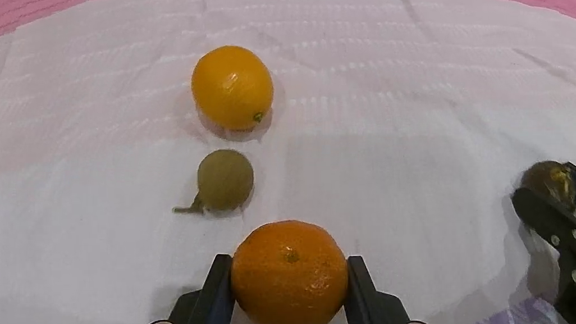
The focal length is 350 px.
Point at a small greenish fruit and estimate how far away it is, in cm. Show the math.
Position in the image: (224, 173)
Edge pixels: (197, 176), (243, 203)
Size in the image = sqrt((243 - 197)^2 + (203 - 176)^2) = 53 px
Actual size: about 2.2 cm
Distance = focal length * actual size / size in the image = 350 * 2.2 / 53 = 14.5 cm
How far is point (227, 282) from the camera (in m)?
0.10
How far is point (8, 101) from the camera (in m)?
0.16
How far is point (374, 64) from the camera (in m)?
0.19
